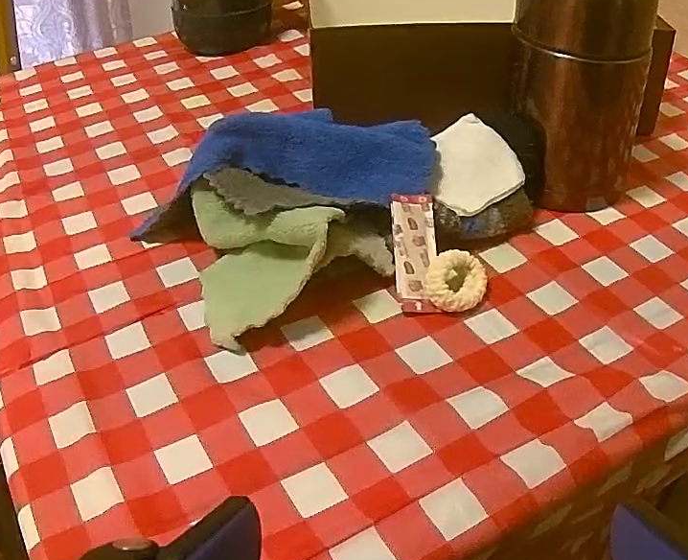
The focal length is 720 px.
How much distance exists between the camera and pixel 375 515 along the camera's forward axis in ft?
1.195

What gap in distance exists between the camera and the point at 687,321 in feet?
1.539

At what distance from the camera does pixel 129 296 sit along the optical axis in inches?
20.09

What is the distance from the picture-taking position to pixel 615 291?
0.499 metres

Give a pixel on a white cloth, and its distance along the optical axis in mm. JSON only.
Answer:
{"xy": [476, 162], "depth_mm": 542}

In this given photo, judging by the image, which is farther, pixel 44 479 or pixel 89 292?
pixel 89 292

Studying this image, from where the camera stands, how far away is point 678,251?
1.745 ft

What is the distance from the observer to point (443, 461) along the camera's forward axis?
0.390 metres

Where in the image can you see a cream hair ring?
(453,282)

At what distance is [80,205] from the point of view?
0.608 meters

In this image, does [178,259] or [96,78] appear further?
[96,78]

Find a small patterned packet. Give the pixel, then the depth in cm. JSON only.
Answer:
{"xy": [414, 250], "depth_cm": 50.2}

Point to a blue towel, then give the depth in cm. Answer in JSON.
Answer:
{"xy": [318, 154], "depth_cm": 53.3}

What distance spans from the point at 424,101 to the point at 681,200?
0.252 meters

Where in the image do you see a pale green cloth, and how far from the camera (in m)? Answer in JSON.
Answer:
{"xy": [256, 264], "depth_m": 0.487}

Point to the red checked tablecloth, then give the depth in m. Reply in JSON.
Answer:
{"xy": [409, 419], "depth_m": 0.414}

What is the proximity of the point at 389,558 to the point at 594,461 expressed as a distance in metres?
0.133

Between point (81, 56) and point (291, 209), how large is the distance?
0.582 meters

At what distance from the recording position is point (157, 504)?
1.224 ft

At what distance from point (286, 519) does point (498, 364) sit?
0.172 m

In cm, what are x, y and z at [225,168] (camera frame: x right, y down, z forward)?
(-8.9, -8.3, 52.6)

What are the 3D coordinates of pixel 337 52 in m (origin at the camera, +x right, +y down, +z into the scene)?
(-0.009, -0.200, 0.608)

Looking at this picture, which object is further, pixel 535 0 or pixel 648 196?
pixel 648 196
